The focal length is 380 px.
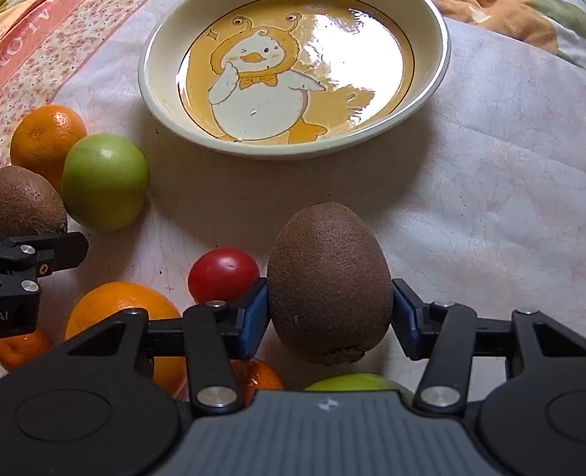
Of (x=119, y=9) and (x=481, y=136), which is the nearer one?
(x=481, y=136)

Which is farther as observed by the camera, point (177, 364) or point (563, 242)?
point (563, 242)

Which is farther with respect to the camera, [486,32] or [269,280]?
[486,32]

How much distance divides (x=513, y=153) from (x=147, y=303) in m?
0.22

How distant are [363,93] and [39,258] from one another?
0.20 meters

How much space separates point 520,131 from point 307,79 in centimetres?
14.4

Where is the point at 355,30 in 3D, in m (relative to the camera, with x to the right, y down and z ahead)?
(0.043, -0.150, 0.243)

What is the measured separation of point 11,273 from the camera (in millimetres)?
118

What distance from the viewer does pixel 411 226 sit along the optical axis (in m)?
0.19

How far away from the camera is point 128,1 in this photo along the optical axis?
313mm

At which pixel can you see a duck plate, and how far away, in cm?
(428, 16), 20.7 cm

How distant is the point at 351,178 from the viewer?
20.6 centimetres

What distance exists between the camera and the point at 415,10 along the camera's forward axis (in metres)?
0.22

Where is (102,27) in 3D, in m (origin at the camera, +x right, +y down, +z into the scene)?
(-0.196, -0.201, 0.300)

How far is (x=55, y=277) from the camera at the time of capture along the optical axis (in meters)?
0.20

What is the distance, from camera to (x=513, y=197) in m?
0.19

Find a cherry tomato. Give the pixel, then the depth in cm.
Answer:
[223, 274], 16.8 cm

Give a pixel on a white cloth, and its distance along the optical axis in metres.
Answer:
[525,199], 0.188 metres

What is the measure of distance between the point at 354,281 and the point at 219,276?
0.07 metres

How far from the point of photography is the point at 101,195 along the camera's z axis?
6.98 inches
